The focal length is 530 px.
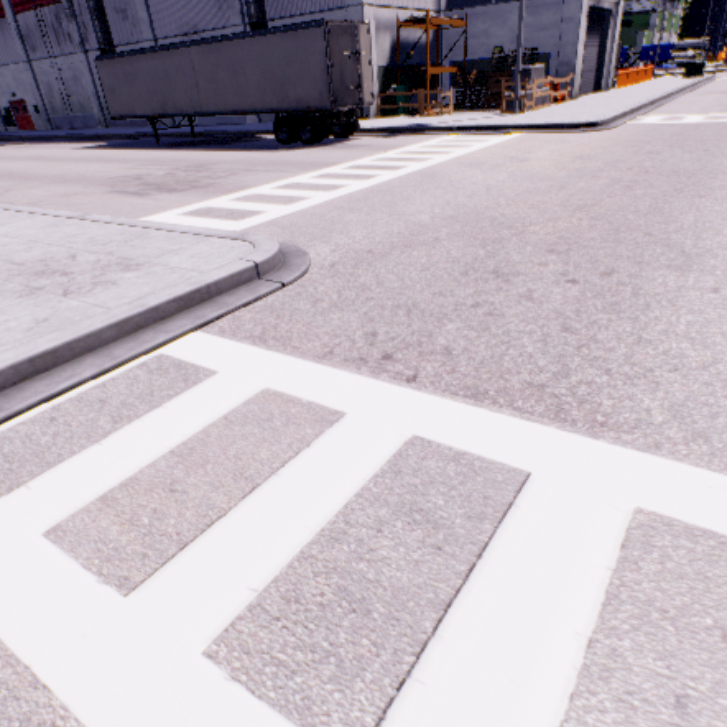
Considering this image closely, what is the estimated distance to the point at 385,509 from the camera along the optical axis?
3.00m

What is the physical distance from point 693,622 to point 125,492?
10.3 ft

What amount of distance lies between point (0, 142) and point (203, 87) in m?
24.9

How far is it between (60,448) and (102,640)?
6.06ft

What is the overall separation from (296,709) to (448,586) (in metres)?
0.87

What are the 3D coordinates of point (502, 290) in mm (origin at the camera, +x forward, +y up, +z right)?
(5889, 805, 1551)

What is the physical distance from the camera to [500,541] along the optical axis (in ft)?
8.92

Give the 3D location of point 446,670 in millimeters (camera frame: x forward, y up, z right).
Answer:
(2140, -1280, 346)

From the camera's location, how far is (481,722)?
1.95 m

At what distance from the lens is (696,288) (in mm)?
5517

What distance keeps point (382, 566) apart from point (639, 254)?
5.74 meters

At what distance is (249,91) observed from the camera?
72.3 ft

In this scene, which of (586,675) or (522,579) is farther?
(522,579)

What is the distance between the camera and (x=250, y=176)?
14.9 m

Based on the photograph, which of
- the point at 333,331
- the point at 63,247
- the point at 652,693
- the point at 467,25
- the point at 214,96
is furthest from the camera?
the point at 467,25

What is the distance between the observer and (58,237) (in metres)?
8.67

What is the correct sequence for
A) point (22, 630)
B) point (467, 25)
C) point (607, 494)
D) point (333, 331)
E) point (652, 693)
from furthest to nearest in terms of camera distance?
point (467, 25) > point (333, 331) > point (607, 494) > point (22, 630) > point (652, 693)

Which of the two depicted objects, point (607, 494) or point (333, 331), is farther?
point (333, 331)

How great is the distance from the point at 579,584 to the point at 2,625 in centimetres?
277

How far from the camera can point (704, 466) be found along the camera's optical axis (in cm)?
311

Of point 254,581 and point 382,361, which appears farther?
point 382,361

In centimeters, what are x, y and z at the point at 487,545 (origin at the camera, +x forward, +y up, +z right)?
(271, -95, 65)

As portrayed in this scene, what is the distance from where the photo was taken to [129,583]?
8.76 feet
